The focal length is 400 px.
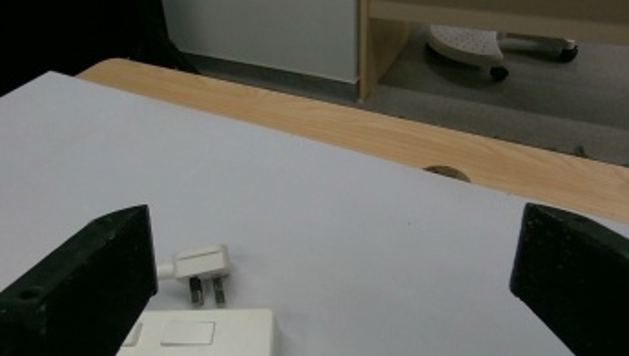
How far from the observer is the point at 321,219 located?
314 millimetres

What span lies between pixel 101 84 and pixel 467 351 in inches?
21.98

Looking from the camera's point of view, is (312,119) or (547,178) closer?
(547,178)

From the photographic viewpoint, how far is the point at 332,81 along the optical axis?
1540 mm

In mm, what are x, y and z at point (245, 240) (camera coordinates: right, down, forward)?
(-54, 48, 304)

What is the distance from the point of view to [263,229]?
0.311 metres

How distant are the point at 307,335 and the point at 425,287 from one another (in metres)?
0.085

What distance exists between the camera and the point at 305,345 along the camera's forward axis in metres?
0.238

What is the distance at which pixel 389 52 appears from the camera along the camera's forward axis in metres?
1.654

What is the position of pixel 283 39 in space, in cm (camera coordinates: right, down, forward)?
(-11.8, -52.3, 151.3)

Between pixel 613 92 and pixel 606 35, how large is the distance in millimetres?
466

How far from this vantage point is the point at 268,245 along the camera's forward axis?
29.8cm

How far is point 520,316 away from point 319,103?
317 millimetres

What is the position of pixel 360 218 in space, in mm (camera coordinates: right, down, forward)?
(36, 32, 314)

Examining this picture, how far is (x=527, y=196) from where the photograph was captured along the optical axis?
1.127ft

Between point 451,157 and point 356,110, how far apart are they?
4.97 inches

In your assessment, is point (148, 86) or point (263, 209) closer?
point (263, 209)

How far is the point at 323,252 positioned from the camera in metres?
0.291

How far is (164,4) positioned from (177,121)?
1.437 m

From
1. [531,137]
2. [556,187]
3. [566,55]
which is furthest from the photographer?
[566,55]

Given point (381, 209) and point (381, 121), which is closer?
point (381, 209)

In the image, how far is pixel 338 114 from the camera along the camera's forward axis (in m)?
0.460

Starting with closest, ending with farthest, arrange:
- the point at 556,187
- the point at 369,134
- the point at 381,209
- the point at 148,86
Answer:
the point at 381,209, the point at 556,187, the point at 369,134, the point at 148,86
